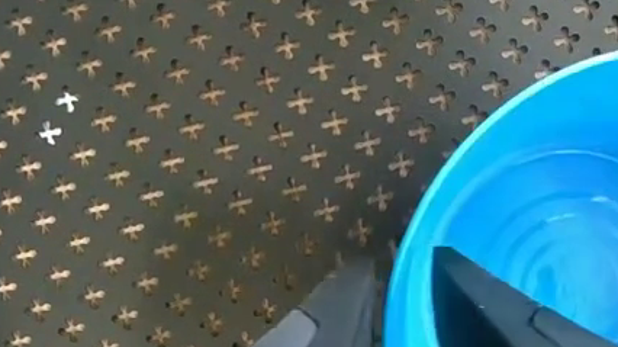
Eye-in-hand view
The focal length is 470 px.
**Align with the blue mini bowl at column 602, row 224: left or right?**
Going by the photo, right.

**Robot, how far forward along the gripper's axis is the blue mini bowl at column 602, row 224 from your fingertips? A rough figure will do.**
Close to 0.03 m.

